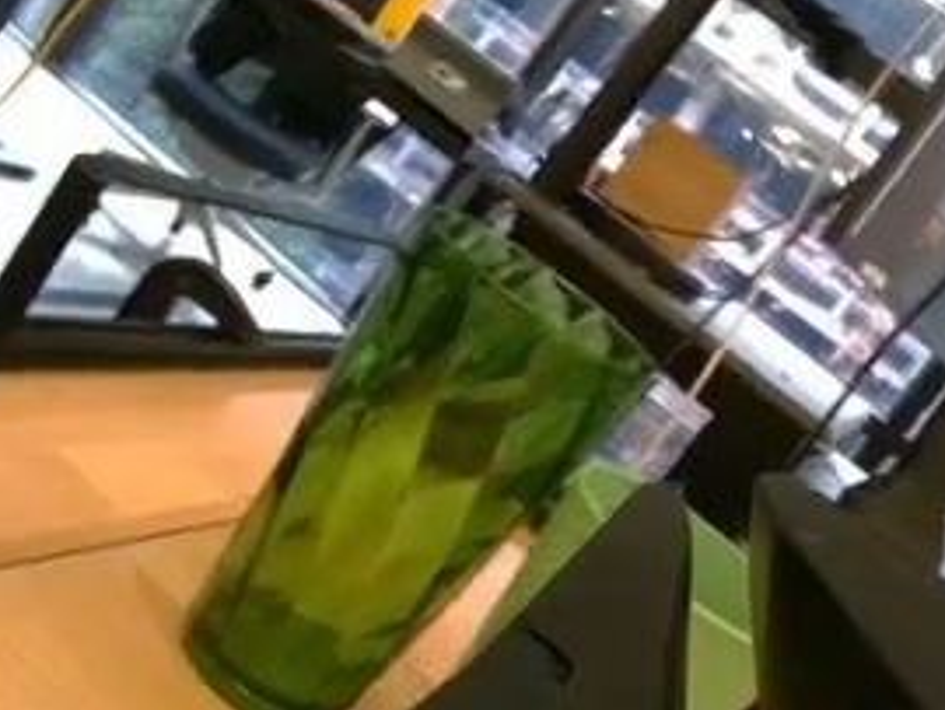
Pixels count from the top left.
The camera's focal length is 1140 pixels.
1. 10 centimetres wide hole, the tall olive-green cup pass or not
yes
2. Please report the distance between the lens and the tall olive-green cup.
about 34.0 centimetres
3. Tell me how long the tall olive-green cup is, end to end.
about 17.5 centimetres
